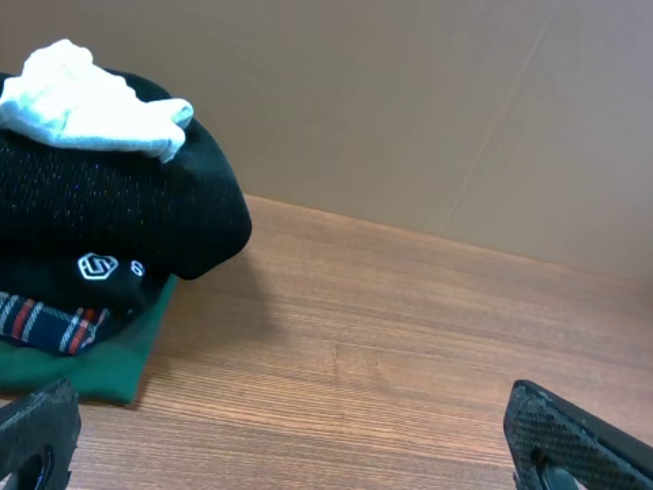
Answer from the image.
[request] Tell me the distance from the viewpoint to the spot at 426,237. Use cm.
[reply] 65.9 centimetres.
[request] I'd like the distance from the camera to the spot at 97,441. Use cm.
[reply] 25.1 centimetres.
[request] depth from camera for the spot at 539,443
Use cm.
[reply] 8.5 centimetres.
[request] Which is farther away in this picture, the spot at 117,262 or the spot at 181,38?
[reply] The spot at 181,38.
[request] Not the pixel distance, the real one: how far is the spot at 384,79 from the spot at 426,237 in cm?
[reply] 23.4 centimetres.
